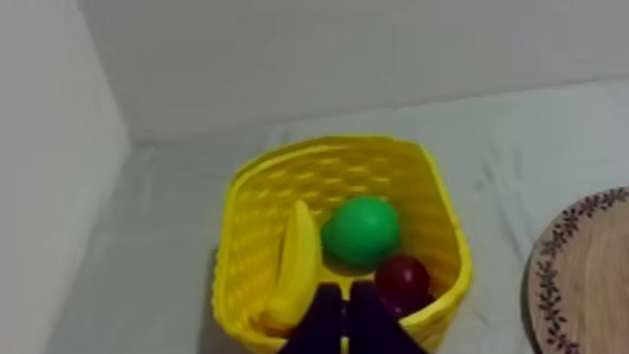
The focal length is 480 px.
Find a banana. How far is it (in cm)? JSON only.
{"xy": [300, 266], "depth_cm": 42.3}
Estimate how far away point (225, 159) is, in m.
0.654
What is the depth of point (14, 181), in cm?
41.5
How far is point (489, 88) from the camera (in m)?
0.700
